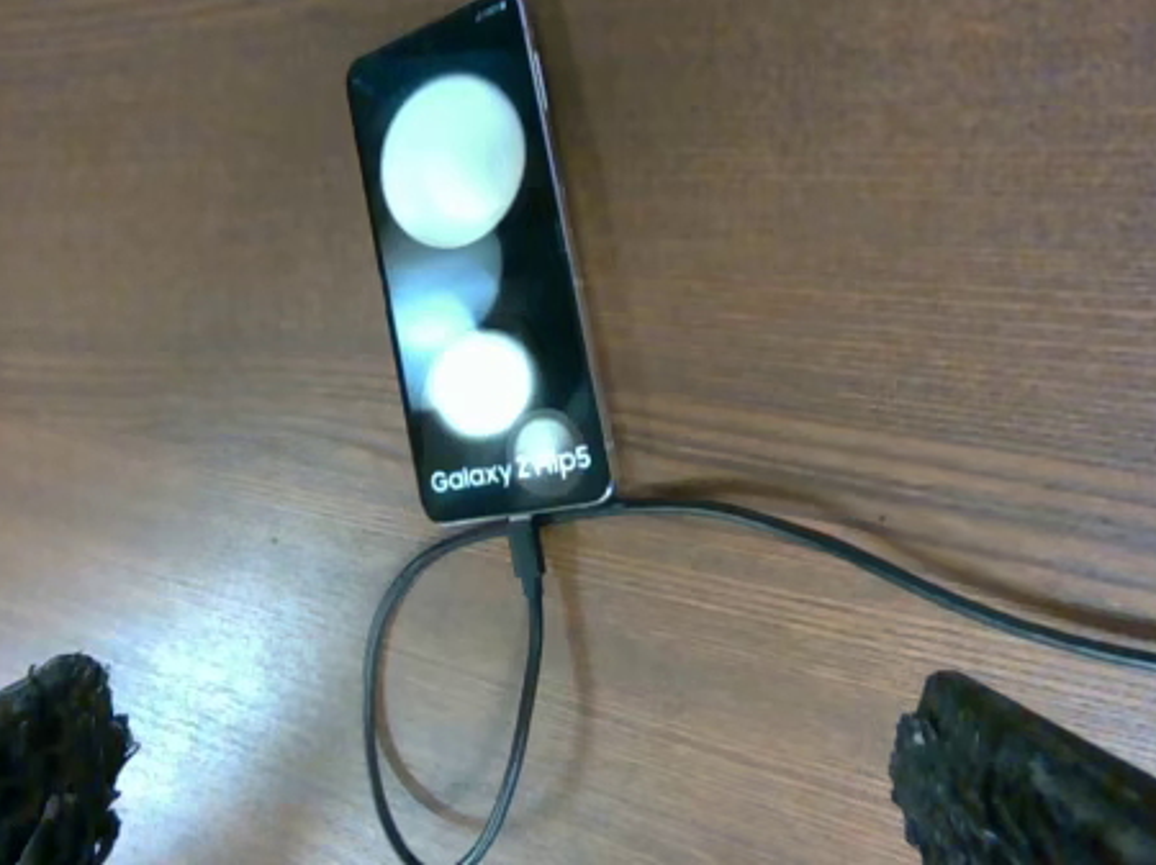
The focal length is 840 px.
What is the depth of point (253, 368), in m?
0.334
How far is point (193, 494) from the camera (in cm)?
35.4
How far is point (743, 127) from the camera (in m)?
0.238
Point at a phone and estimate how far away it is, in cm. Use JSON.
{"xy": [450, 103], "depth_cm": 27.3}
